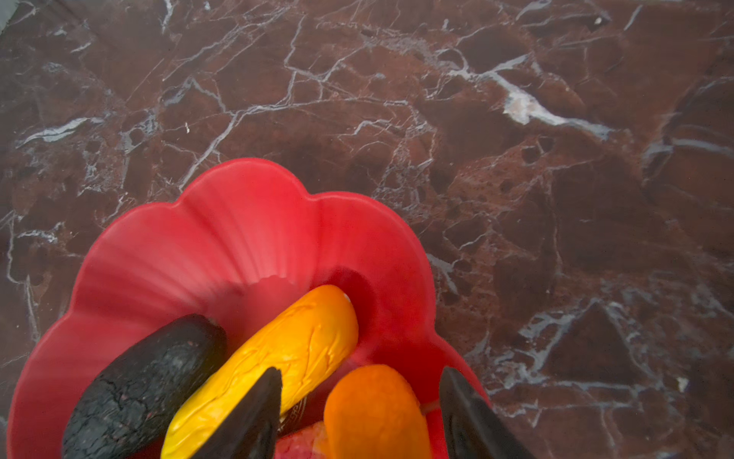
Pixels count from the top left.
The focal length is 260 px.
Please report the distance between the lens and the small round orange plastic fruit seen at column 373, row 409. [cm] Roughly is fine. Leave out the unit.
11
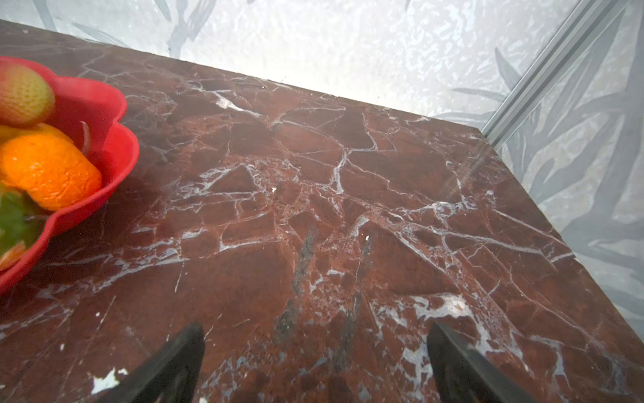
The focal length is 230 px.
Please report the distance between the lens and the small orange seen at column 48, row 170. [cm] Roughly is fine. Leave out the unit.
14
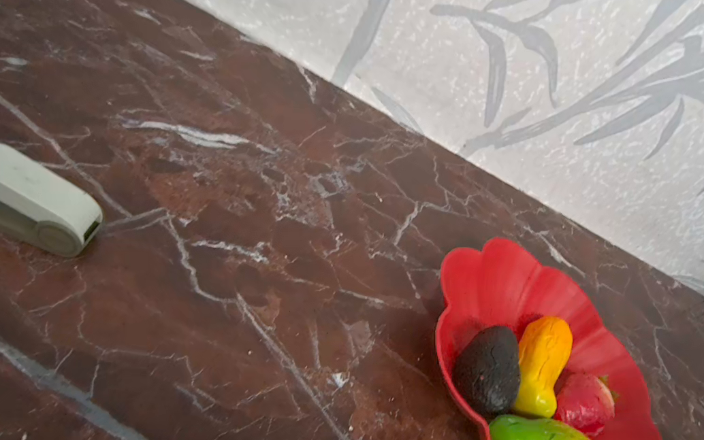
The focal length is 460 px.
Please report the distance between the lens and the red flower-shaped fruit bowl seen at column 504, row 275. [cm] Roughly is fine. Leave out the unit.
45
